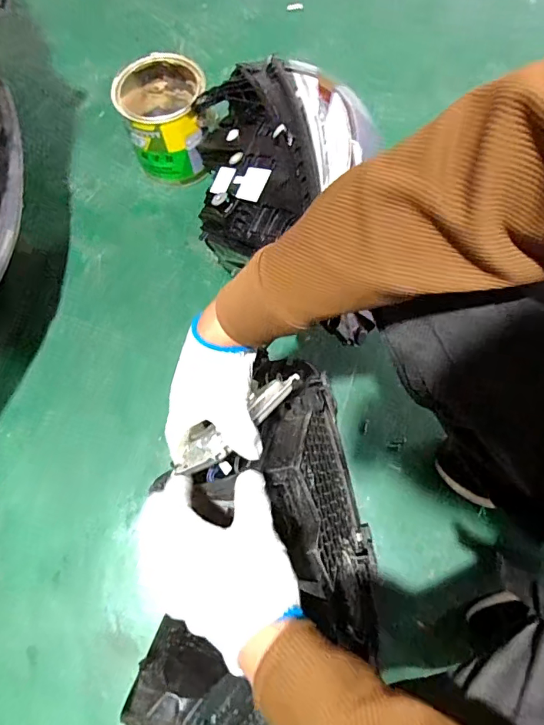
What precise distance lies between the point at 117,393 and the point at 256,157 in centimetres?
42.4

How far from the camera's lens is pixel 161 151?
809mm

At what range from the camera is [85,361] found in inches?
30.26

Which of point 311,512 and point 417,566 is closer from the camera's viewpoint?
point 311,512

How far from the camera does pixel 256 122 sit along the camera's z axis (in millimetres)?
675

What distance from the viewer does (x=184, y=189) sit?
0.87 metres

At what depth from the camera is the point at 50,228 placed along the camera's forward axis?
85.8 centimetres

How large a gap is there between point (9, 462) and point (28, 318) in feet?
0.79

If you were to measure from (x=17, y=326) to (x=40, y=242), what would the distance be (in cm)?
16.8

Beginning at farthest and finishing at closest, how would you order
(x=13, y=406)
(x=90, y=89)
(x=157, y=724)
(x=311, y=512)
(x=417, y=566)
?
(x=90, y=89) → (x=13, y=406) → (x=417, y=566) → (x=311, y=512) → (x=157, y=724)

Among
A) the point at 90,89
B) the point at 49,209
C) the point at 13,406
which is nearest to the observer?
the point at 13,406

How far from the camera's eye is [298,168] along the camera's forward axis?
562 mm

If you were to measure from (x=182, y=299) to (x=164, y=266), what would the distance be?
0.08 m

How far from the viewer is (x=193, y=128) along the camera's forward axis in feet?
2.59

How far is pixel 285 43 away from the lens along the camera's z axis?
0.99m

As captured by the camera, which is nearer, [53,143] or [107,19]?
[53,143]

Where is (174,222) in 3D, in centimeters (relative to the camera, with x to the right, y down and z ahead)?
(-18.2, -26.2, 86.0)

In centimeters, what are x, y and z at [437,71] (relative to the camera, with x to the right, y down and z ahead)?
(35.0, -61.5, 97.5)

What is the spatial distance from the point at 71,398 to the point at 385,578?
55.6 centimetres

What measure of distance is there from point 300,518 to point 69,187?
2.564 ft

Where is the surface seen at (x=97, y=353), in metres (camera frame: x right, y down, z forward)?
(-0.293, -0.014, 0.775)

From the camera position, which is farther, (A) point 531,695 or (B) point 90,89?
(B) point 90,89

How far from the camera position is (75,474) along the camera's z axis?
2.339ft
